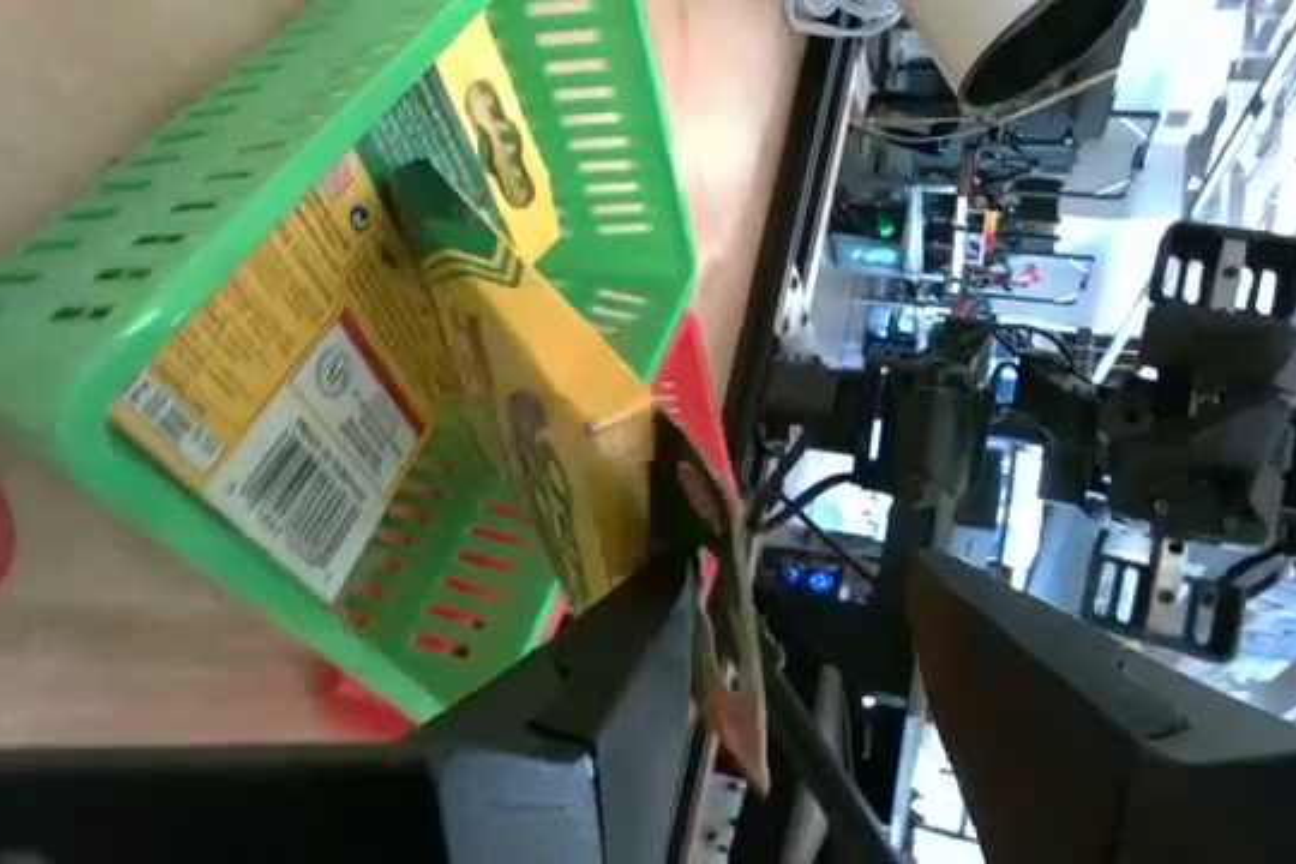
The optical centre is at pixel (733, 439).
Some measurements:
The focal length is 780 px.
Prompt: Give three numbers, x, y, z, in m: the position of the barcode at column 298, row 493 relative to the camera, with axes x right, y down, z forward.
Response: [-0.082, 0.010, 0.145]

